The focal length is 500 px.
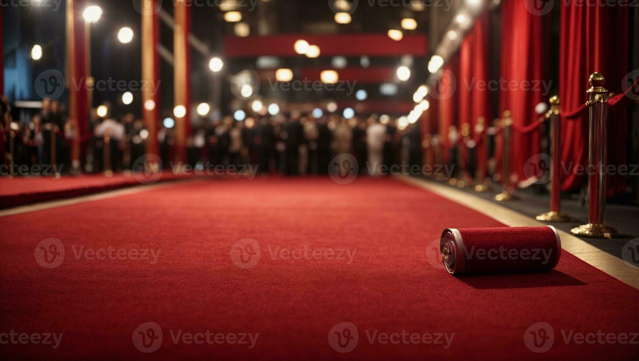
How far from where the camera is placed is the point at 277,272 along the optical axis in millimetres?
2168

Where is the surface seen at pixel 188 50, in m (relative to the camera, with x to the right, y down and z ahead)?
(-3.64, -3.61, 13.95)

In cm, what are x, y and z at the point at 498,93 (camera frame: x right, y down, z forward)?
(327, -160, 916)

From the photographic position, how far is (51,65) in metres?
9.05

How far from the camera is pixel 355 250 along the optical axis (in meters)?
2.70

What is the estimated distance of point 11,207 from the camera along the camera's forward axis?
4.46 m

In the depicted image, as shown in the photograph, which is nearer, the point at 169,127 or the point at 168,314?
the point at 168,314

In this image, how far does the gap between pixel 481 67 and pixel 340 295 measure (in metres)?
7.84

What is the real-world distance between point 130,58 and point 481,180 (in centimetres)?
869

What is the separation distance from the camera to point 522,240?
2107mm

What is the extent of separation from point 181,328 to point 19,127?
8216 mm

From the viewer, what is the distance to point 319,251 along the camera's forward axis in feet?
8.68

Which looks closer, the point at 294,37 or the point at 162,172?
the point at 162,172

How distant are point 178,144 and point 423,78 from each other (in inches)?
346

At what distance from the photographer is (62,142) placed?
30.7ft

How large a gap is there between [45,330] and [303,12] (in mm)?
22497

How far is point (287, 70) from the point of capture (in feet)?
63.9

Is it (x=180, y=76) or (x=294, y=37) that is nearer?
(x=180, y=76)

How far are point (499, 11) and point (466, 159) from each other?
2697mm

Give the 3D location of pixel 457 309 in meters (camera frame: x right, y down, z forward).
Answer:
(0.45, 0.42, 1.63)

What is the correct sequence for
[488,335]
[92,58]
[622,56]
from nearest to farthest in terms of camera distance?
[488,335] → [622,56] → [92,58]

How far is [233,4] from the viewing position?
18.2m

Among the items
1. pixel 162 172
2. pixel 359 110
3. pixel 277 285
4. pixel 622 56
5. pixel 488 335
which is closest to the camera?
pixel 488 335
